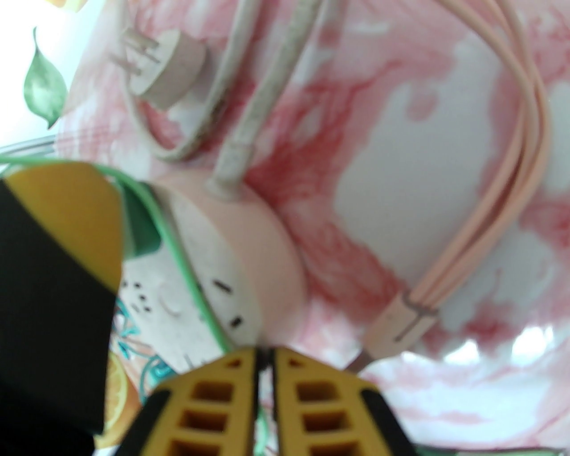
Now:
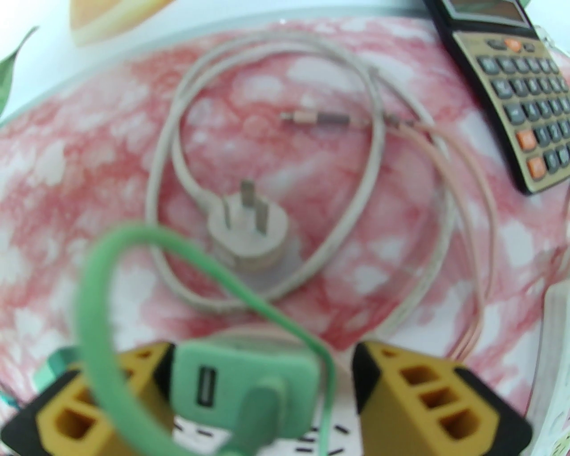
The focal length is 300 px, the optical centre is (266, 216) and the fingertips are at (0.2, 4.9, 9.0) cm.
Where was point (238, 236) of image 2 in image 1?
[144, 77]
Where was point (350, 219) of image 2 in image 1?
out of view
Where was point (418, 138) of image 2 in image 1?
out of view
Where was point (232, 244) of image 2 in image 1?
[138, 87]
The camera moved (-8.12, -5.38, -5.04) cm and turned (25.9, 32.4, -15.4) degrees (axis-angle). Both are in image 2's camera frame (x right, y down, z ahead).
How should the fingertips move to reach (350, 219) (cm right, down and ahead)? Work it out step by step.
Same point in image 1: out of view, so can't triangulate
Depth by eye ~ 14.6 cm
Right of the camera = (x - centre x) * depth / focal length = (350 - 266) * 14.6 / 300 = 4.1 cm
Down from the camera = (y - centre y) * depth / focal length = (219 - 216) * 14.6 / 300 = 0.1 cm
From the fingertips = (right, down, depth) - fingertips = (4.1, 0.1, 14.6) - (0.2, 4.9, 9.0) = (3.9, -4.8, 5.6) cm
Would closing now pinch that exact spot? no
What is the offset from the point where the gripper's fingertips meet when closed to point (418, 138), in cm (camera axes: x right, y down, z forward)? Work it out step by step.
Same point in image 1: out of view, so can't triangulate
Depth by eye ~ 14.6 cm
Right of the camera ~ 8.5 cm
Down from the camera ~ -4.3 cm
From the fingertips = (right, down, depth) - fingertips = (8.5, -4.3, 14.6) - (0.2, 4.9, 9.0) = (8.3, -9.2, 5.6) cm
Would closing now pinch that exact spot? no
